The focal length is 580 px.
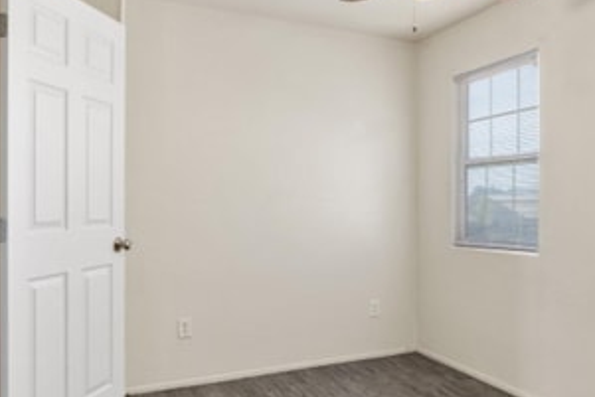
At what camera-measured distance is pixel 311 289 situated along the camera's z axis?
4108 mm

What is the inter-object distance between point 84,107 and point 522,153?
7.76 feet

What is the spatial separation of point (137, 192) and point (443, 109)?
209 cm

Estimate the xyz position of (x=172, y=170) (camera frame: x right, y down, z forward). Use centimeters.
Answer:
(-72, -17, 384)

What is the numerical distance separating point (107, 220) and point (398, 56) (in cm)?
241

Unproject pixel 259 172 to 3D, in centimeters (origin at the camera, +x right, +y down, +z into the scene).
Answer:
(-21, -17, 401)

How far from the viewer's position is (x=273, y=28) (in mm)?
4045

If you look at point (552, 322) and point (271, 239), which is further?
point (271, 239)

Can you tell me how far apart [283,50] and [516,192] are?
1.85 metres

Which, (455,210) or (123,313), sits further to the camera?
(455,210)

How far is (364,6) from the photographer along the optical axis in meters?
3.67

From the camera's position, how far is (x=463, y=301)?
3.78 m

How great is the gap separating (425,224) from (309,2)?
5.79ft

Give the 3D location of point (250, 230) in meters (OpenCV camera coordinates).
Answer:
(-0.28, 0.21, 3.99)

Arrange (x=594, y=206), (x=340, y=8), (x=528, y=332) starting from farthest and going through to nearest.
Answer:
(x=340, y=8) → (x=528, y=332) → (x=594, y=206)

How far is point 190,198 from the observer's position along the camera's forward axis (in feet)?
12.7

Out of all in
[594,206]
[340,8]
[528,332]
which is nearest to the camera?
[594,206]

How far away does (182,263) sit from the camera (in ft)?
12.6

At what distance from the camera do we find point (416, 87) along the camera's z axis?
14.4ft

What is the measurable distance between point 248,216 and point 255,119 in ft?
2.12

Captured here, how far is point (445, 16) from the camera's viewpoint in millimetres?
3758

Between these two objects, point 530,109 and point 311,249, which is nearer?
point 530,109

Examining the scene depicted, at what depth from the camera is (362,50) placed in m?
4.26
